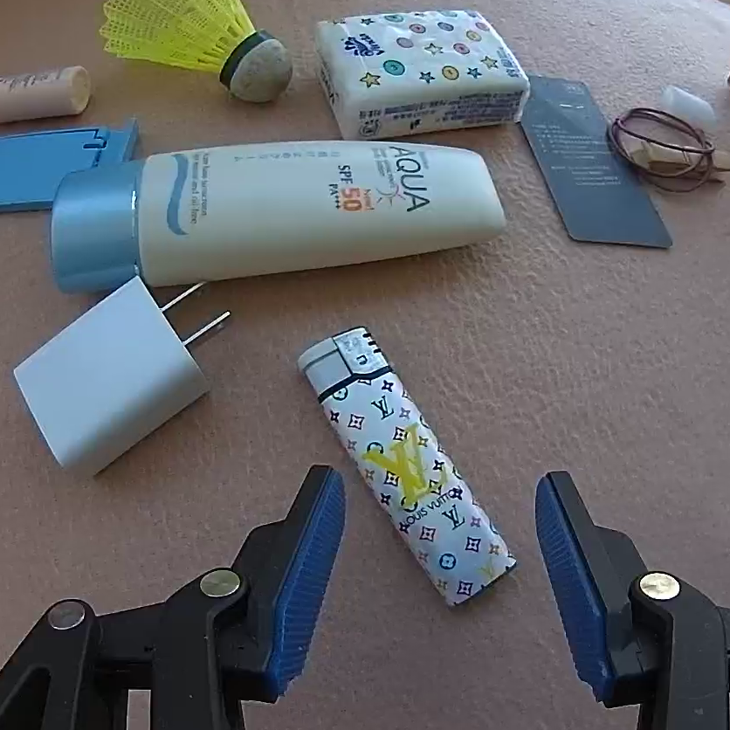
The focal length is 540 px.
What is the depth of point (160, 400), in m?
0.124
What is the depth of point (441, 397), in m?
0.161
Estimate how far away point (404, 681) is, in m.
0.126
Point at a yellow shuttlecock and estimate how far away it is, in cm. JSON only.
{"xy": [177, 13], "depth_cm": 15.6}
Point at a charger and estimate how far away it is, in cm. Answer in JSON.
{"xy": [114, 375], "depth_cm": 11.8}
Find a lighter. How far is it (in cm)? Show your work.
Pixel: (410, 474)
Opposite edges: (323, 340), (484, 588)
Size in the image = √((484 − 323)² + (588 − 340)²) = 296 px
Actual size ≈ 8.1 cm
Depth = focal length × actual size / size in the image = 540 × 8.1 / 296 = 14.8 cm
